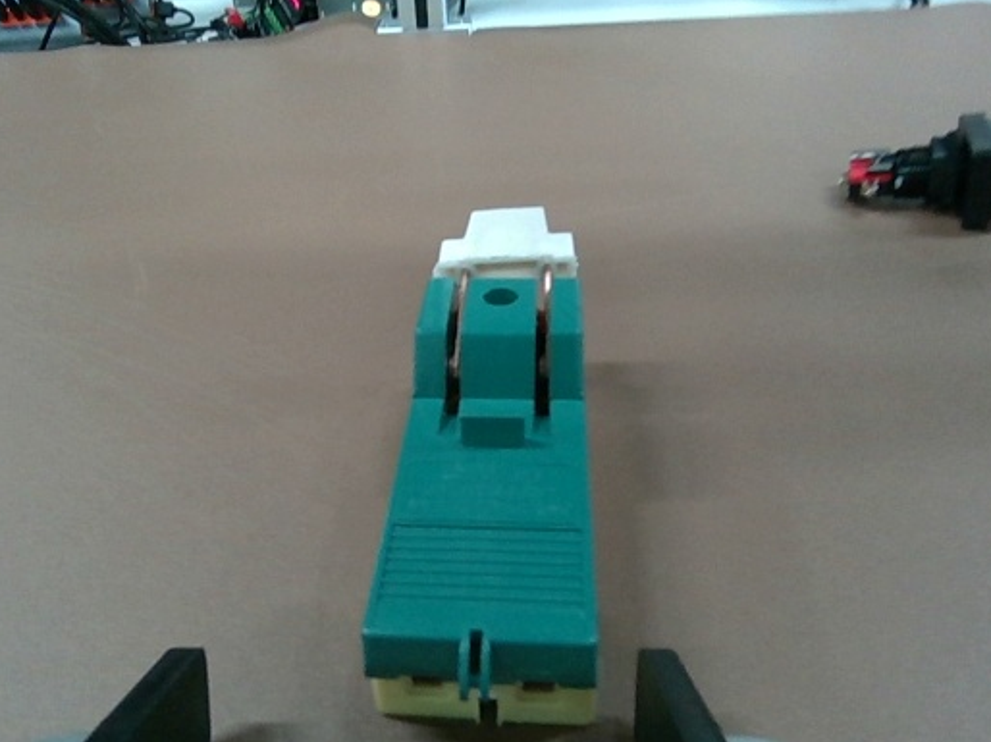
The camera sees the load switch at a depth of sixteen centimetres.
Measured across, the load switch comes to four centimetres.
